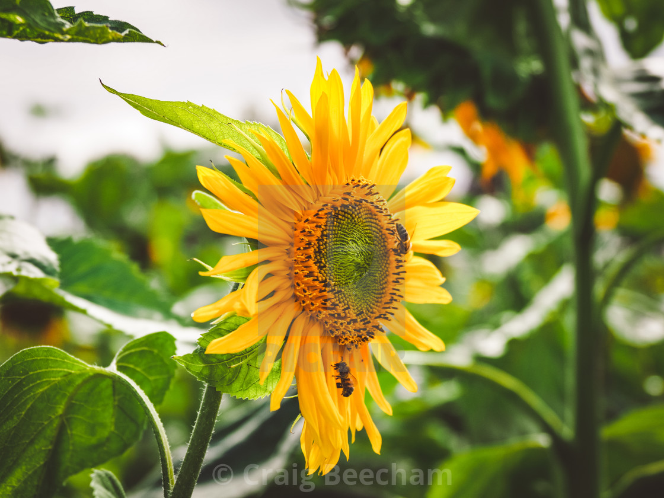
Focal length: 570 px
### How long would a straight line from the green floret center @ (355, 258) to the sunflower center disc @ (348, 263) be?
About 0.4 centimetres, straight-line.

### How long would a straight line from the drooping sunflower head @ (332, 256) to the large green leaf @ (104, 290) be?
About 12.9 centimetres, straight-line.

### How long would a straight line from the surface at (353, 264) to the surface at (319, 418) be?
About 6.2 centimetres, straight-line.

